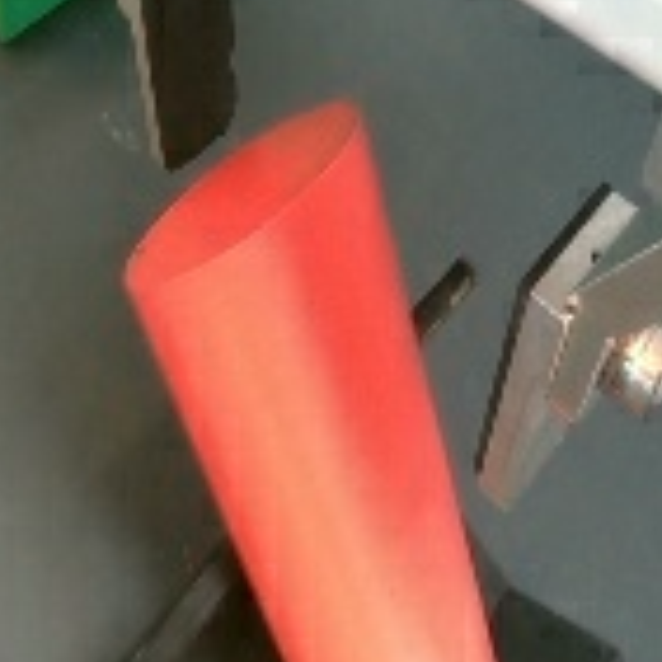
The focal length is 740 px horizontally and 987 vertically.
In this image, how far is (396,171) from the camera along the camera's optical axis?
0.951 ft

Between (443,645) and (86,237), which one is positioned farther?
(86,237)

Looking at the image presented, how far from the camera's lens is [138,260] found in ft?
0.437

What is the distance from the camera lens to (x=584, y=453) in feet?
0.937

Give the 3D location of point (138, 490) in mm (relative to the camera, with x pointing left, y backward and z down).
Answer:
(60, -222, 37)

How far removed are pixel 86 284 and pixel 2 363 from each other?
0.106 ft

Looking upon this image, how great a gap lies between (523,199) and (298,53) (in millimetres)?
102

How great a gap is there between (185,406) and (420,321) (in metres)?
0.079

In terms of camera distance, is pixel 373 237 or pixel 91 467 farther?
pixel 91 467

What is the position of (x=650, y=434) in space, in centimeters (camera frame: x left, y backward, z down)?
(-12.9, -30.0, 3.2)

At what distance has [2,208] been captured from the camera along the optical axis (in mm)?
231

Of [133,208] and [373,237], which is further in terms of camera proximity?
[133,208]

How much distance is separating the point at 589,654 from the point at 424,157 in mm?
152

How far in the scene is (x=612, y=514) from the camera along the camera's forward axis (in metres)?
0.283

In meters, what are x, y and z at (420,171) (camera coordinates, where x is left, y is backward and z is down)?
(-0.035, -0.294, -0.046)

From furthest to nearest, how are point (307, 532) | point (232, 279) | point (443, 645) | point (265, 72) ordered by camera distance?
point (265, 72) → point (443, 645) → point (307, 532) → point (232, 279)

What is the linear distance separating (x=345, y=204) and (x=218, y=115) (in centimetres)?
4.5

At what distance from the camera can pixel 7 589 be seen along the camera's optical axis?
20.1cm

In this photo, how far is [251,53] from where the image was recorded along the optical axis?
280mm

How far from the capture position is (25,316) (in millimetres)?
224

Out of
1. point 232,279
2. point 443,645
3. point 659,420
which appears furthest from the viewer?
point 659,420

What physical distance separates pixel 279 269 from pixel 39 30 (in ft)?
0.561

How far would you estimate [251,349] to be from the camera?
0.417 feet
